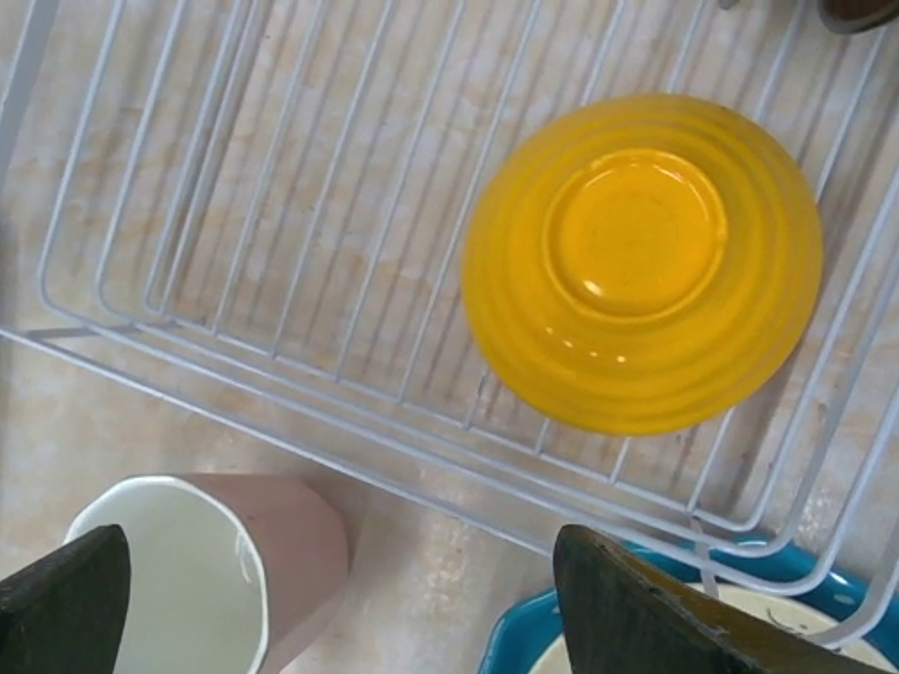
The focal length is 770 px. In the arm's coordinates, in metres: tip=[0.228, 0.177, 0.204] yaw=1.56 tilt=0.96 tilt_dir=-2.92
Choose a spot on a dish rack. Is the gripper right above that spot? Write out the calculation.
Dish rack: at (248, 147)
Going straight down, the gripper lands at: (489, 505)
Offset right in the image ≈ -0.111 m
Offset up in the image ≈ 0.168 m
Image right, in the arm's axes = (cos(yaw), sin(yaw)) = (cos(1.56), sin(1.56)) = (0.011, 1.000)
Image up, in the arm's axes = (-sin(yaw), cos(yaw)) = (-1.000, 0.011)
Move = offset right * image right + offset up * image up = -0.111 * (0.011, 1.000) + 0.168 * (-1.000, 0.011) = (-0.169, -0.109) m
Goal = tip + move = (0.228, 0.177) + (-0.169, -0.109) = (0.059, 0.068) m
Distance to move = sqrt((-0.169)^2 + (-0.109)^2) = 0.201 m
Lined up (within 0.02 m)? 0.201 >= 0.02, so no
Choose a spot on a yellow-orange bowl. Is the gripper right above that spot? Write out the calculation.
Yellow-orange bowl: at (643, 254)
Going straight down, the gripper lands at: (489, 505)
Offset right in the image ≈ 0.060 m
Offset up in the image ≈ 0.083 m
Image right, in the arm's axes = (cos(yaw), sin(yaw)) = (cos(1.56), sin(1.56)) = (0.011, 1.000)
Image up, in the arm's axes = (-sin(yaw), cos(yaw)) = (-1.000, 0.011)
Move = offset right * image right + offset up * image up = 0.060 * (0.011, 1.000) + 0.083 * (-1.000, 0.011) = (-0.082, 0.061) m
Goal = tip + move = (0.228, 0.177) + (-0.082, 0.061) = (0.146, 0.238) m
Distance to move = sqrt((-0.082)^2 + 0.061^2) = 0.102 m
Lined up (within 0.02 m)? 0.102 >= 0.02, so no
